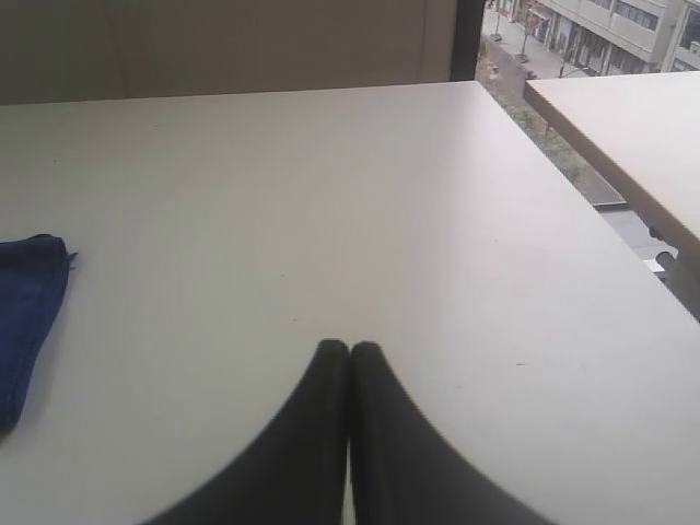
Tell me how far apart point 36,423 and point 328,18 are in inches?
24.11

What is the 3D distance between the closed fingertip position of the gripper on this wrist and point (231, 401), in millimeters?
207

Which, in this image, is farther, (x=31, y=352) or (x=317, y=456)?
(x=31, y=352)

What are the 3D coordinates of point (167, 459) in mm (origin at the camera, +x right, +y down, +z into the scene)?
(-93, 114, 279)

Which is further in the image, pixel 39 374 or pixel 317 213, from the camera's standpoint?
pixel 317 213

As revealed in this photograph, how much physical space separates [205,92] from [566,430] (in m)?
0.642

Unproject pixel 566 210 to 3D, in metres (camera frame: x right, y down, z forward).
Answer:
(0.184, -0.023, 0.460)

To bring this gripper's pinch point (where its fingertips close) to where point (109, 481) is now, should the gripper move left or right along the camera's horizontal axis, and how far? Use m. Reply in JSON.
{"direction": "left", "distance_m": 0.118}

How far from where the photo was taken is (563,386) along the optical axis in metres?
0.308

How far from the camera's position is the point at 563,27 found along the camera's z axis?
2.364 metres

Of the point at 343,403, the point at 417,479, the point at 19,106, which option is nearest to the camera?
the point at 417,479

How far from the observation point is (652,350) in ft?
1.081

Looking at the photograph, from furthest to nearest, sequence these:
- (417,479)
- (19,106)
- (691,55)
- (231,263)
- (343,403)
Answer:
(691,55)
(19,106)
(231,263)
(343,403)
(417,479)

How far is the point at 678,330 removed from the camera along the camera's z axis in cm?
34.2

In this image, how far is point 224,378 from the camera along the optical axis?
12.61 inches

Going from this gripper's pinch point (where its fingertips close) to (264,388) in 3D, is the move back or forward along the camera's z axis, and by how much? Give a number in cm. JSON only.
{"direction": "forward", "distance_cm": 19.3}

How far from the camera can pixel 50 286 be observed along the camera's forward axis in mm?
377

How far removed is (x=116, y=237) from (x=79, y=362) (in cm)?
13.6

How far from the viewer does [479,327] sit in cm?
34.8

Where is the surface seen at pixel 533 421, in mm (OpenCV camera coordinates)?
(98, 98, 290)

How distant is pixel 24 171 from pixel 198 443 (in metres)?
0.400

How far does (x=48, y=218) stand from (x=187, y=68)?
34.1 cm

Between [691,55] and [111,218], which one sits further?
[691,55]

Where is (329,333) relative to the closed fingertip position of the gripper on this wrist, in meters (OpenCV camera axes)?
(-0.012, 0.030, 0.229)

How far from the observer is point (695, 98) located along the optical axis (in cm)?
70.0

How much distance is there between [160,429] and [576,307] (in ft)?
0.881

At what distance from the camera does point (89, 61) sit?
2.341 feet
